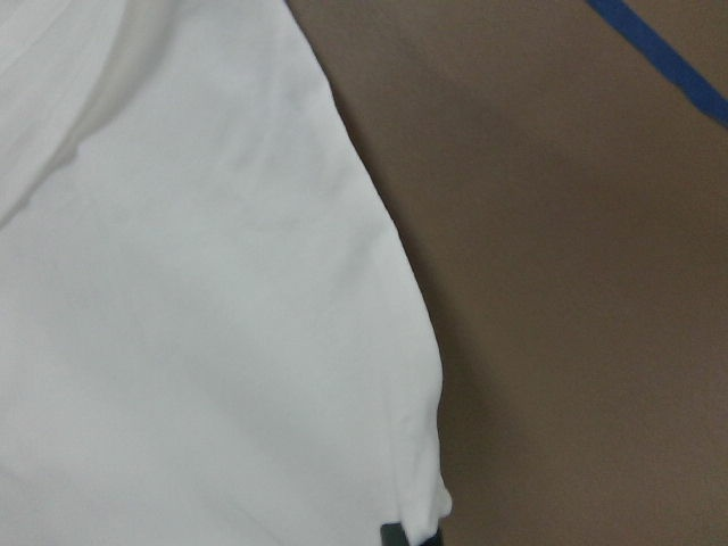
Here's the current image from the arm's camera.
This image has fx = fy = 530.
Estimate how far from the lens the surface at (x=248, y=17) is. A rough figure will do.
24 centimetres.

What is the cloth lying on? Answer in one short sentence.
The cloth is lying on a brown surface.

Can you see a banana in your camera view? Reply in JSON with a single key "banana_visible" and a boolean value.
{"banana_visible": false}

Report the depth value at the white cloth at pixel (x=205, y=342). A rough figure will do.
26 centimetres.

Compute the depth of the surface at (x=320, y=406) in camera coordinates. A rough figure will do.
24 centimetres.

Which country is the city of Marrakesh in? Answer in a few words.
Morocco

Tell me how far into the scene the surface at (x=478, y=64) sits, measured from the camera. A rough figure will do.
22 centimetres.

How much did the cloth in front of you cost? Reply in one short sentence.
I can't tell what the cloth cost from a photo.

